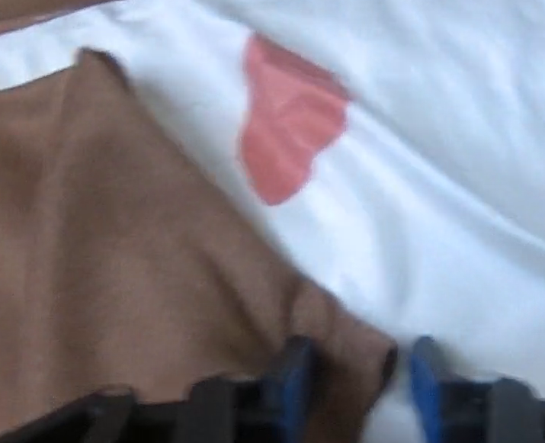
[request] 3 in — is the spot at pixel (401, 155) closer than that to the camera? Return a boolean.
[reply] False
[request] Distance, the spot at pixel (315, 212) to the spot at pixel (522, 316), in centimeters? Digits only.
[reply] 7
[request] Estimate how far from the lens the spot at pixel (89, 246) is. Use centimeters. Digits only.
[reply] 16
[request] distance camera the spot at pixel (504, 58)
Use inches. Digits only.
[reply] 8
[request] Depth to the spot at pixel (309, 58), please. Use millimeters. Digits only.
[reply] 211
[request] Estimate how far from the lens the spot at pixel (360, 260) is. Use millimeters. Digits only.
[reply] 164
